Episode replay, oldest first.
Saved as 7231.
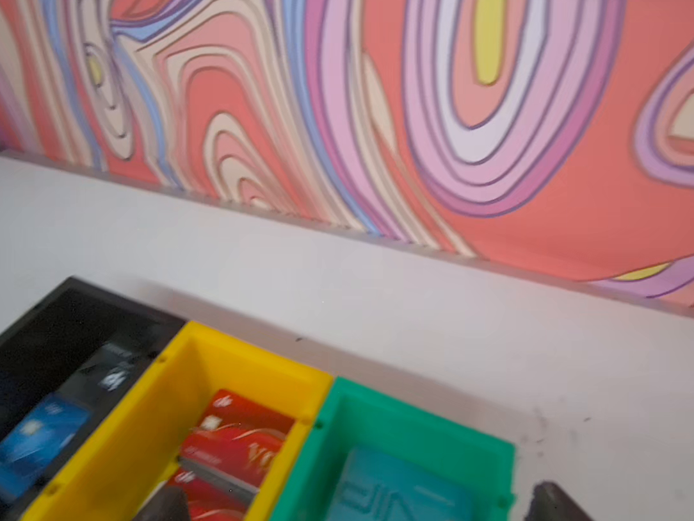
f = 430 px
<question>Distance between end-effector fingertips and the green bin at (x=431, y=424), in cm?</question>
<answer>approx. 18.7 centimeters</answer>
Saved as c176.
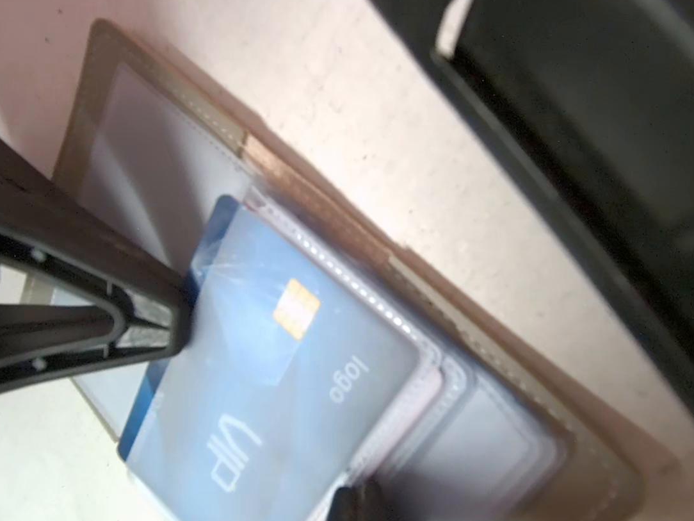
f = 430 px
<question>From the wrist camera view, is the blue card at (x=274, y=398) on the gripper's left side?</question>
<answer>yes</answer>
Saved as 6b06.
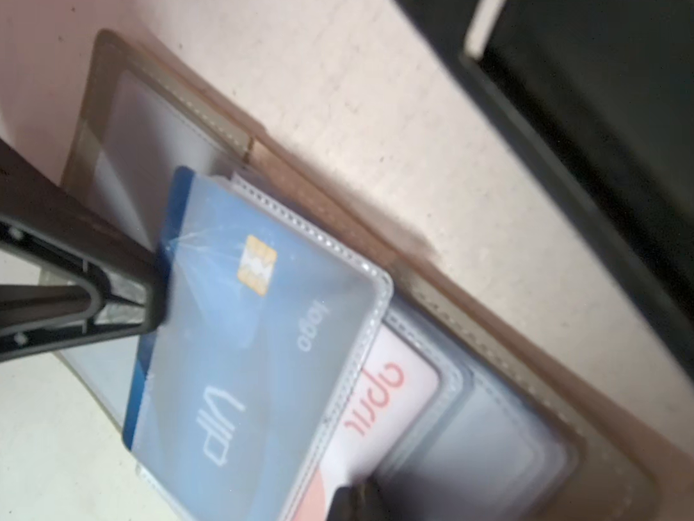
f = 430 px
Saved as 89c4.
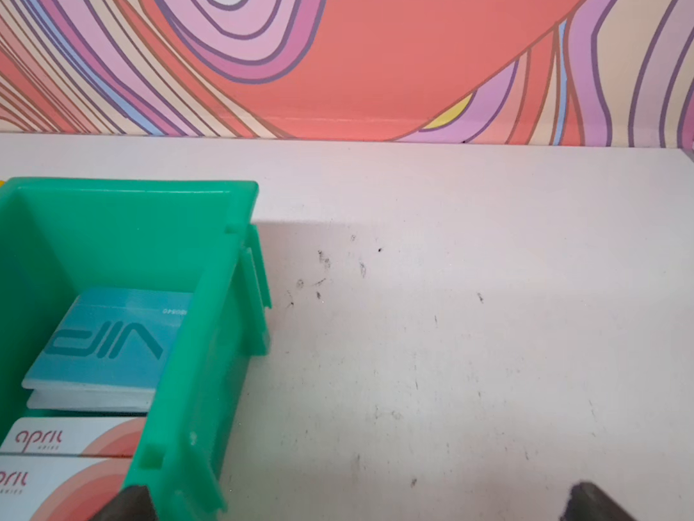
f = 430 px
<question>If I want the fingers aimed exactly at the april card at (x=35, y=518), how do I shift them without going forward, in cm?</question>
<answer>11.6 centimeters to the left / 5.8 centimeters down</answer>
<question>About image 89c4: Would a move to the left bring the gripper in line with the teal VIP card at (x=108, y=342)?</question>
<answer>yes</answer>
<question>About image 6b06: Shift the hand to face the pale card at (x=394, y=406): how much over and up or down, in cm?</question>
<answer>0.7 centimeters to the right / 2.4 centimeters up</answer>
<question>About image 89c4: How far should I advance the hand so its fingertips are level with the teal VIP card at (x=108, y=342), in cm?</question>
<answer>approx. 10.6 centimeters</answer>
